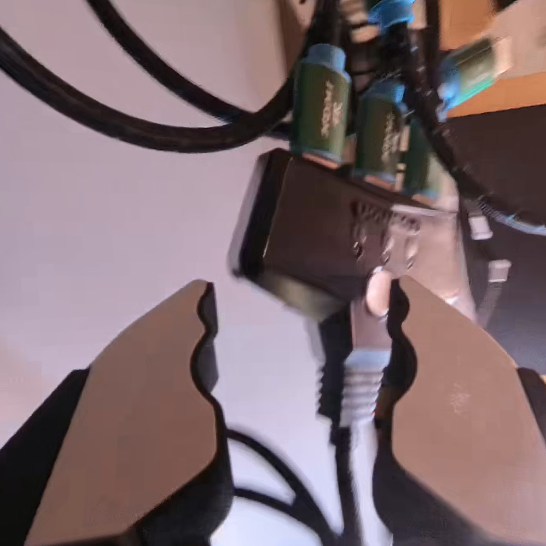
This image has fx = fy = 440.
For my depth test, please say which of the surface at 498,69 and the surface at 320,154 is the farther object.
The surface at 498,69
How far is the surface at 309,361 from me, looking through this camera? No need to be exact.
Approximately 46 centimetres
Is the surface at 205,412 set back farther from the camera than the surface at 372,331? Answer yes or no.
No
What's the depth to the surface at 413,40? No need to be exact.
Approximately 15 centimetres
